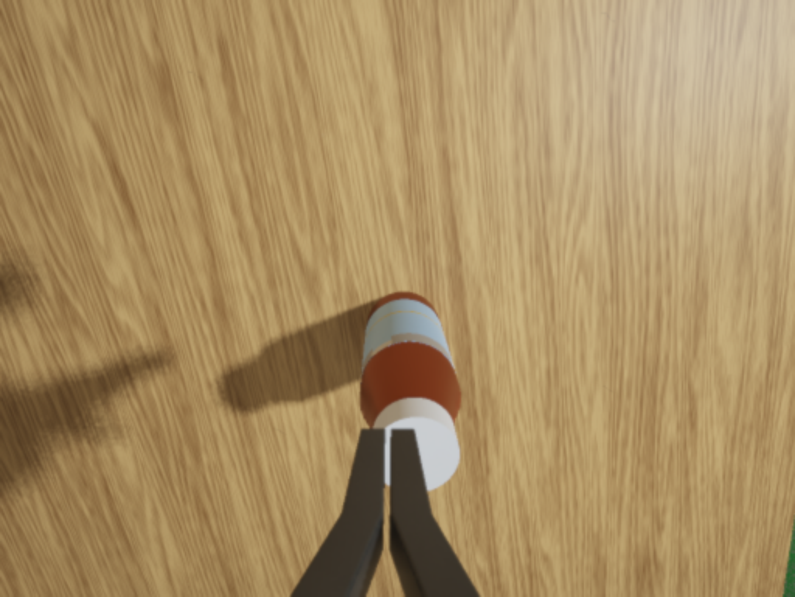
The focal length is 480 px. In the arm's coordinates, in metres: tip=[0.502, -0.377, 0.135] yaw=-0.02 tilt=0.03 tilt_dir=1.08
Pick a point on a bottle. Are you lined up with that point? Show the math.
Bottle: at (412, 381)
Going straight down, the gripper lands at: (386, 270)
Gap right in the picture ≈ 0.009 m
Gap up in the picture ≈ -0.018 m
Picture right, in the arm's axes = (cos(yaw), sin(yaw)) = (cos(-0.02), sin(-0.02)) = (1.000, -0.020)
Picture up, in the arm's axes = (-sin(yaw), cos(yaw)) = (0.020, 1.000)
Move = gap right × picture right + gap up × picture up = 0.009 × (1.000, -0.020) + (-0.018) × (0.020, 1.000) = (0.009, -0.018) m
Goal = tip + move = (0.502, -0.377) + (0.009, -0.018) = (0.511, -0.395) m
Distance to move = √(0.009² + (-0.018)²) = 0.02012 m
Lined up (within 0.02 m)? 0.02012 ≥ 0.02, so no
